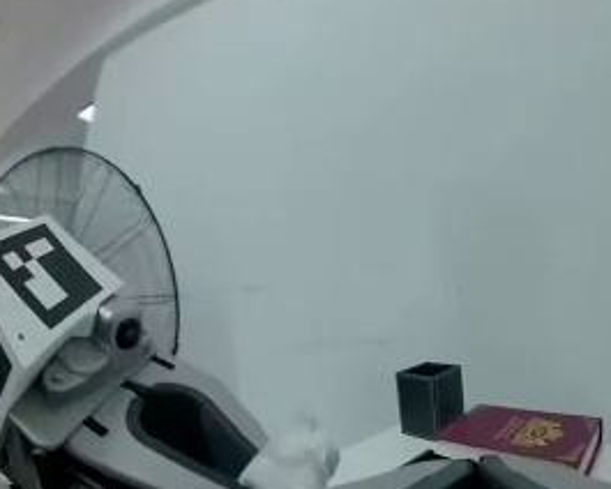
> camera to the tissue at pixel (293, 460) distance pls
About 6.9 inches
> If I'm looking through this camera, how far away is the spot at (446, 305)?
About 32.7 inches
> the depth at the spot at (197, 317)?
About 50.6 inches
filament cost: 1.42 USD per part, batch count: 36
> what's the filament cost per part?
It's 1.42 USD per part.
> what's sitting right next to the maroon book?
A dark open-topped box is next to it.
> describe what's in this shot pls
A robot arm with a black-and-white marker and a small camera is in front of a round fan on the left, with a crumpled white item at the bottom and a dark open-topped box and a maroon book by a pale wall on the right.
